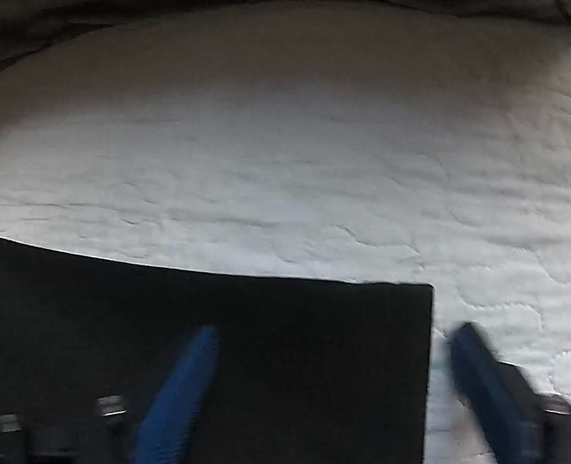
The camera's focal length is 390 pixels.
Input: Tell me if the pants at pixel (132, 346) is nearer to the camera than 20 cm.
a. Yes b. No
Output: a.
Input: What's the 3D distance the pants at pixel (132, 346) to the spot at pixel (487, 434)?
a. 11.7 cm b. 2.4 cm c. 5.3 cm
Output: a.
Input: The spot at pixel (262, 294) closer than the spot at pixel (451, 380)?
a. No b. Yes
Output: a.
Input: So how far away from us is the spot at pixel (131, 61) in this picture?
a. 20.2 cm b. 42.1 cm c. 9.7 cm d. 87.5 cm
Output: a.
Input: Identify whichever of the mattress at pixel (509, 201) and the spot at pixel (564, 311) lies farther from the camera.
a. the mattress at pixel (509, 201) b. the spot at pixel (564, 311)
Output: a.
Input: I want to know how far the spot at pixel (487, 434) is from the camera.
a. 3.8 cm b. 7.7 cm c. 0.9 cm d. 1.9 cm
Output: b.
